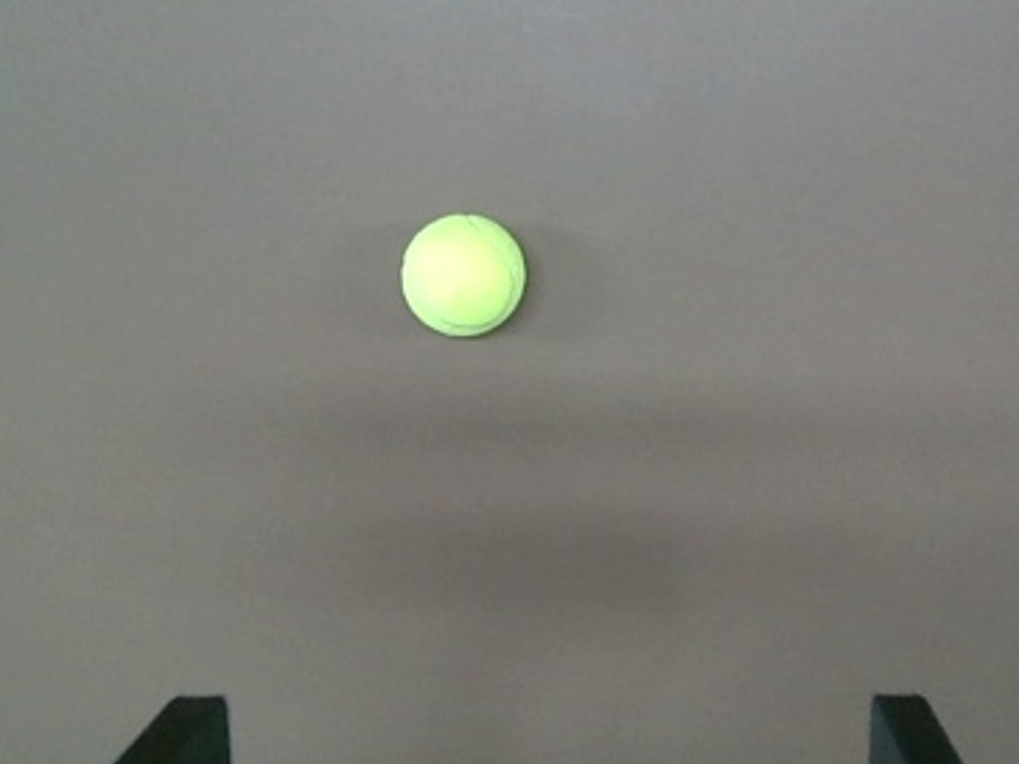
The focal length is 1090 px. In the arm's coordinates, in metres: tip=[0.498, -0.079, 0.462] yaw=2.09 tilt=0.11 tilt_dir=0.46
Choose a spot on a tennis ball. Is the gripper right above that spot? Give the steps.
Tennis ball: at (460, 264)
Going straight down, the gripper lands at: (608, 254)
Gap right in the picture ≈ -0.077 m
Gap up in the picture ≈ 0.005 m
Picture right, in the arm's axes = (cos(yaw), sin(yaw)) = (cos(2.09), sin(2.09)) = (-0.496, 0.868)
Picture up, in the arm's axes = (-sin(yaw), cos(yaw)) = (-0.868, -0.496)
Move = gap right × picture right + gap up × picture up = -0.077 × (-0.496, 0.868) + 0.005 × (-0.868, -0.496) = (0.034, -0.069) m
Goal = tip + move = (0.498, -0.079) + (0.034, -0.069) = (0.532, -0.148) m
Distance to move = √(0.034² + (-0.069)²) = 0.077 m
Lined up (within 0.02 m)? 0.077 ≥ 0.02, so no
